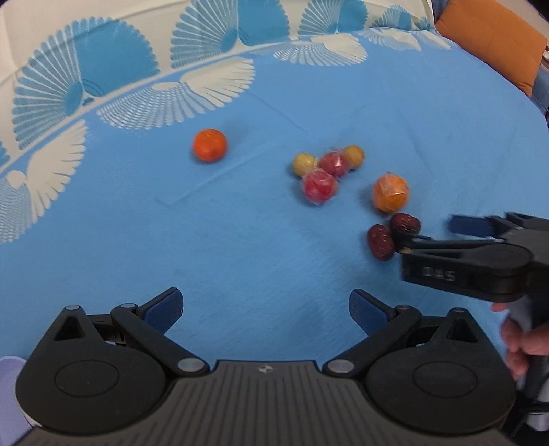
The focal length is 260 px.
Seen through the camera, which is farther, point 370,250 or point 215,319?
point 370,250

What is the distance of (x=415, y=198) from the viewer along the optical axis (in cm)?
22.9

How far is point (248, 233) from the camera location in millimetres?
214

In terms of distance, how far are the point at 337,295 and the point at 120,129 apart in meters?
0.341

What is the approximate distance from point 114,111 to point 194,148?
8.05 inches

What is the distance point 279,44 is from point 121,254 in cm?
48.1

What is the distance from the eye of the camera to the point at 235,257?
203 millimetres

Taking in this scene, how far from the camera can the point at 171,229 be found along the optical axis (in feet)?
0.711

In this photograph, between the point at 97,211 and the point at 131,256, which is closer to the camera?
the point at 131,256

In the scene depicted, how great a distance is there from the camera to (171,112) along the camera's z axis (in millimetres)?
309

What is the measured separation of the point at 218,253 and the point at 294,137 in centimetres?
15.8

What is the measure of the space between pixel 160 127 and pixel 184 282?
21.4 centimetres

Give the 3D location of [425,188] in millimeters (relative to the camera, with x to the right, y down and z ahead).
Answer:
(172, -44, 237)

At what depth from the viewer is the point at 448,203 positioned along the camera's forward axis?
0.228m

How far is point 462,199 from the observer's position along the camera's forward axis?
0.765ft

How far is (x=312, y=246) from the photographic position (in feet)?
0.677

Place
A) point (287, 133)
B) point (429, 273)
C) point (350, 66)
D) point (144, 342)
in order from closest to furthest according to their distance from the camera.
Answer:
point (144, 342) < point (429, 273) < point (287, 133) < point (350, 66)

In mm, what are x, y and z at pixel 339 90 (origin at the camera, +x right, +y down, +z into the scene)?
(108, -209, 333)

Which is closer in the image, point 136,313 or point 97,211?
point 136,313

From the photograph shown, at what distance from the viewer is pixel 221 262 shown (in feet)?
0.658

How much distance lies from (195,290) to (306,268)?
88 millimetres

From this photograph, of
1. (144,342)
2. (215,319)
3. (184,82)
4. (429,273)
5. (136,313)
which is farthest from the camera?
(184,82)

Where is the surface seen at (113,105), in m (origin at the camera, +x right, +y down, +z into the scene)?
(-0.248, -0.198, 0.321)
